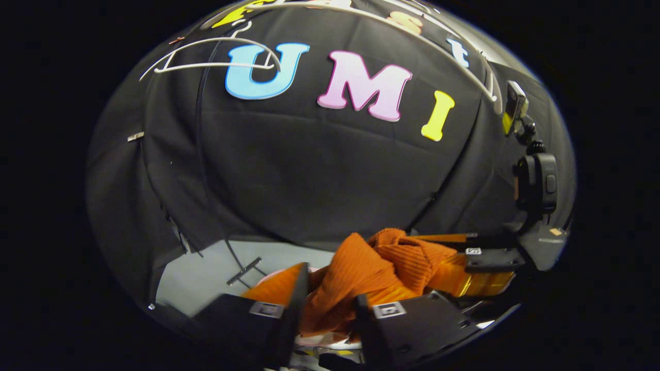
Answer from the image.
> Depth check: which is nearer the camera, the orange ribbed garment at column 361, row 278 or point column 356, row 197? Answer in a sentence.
The orange ribbed garment at column 361, row 278 is the nearer one.
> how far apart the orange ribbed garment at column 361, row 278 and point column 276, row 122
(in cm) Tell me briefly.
Around 57.2 cm, point to point.
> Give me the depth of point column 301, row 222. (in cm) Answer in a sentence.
It's roughly 84.3 cm from the lens.
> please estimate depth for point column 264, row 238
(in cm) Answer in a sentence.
The camera is 93.2 cm from point column 264, row 238.
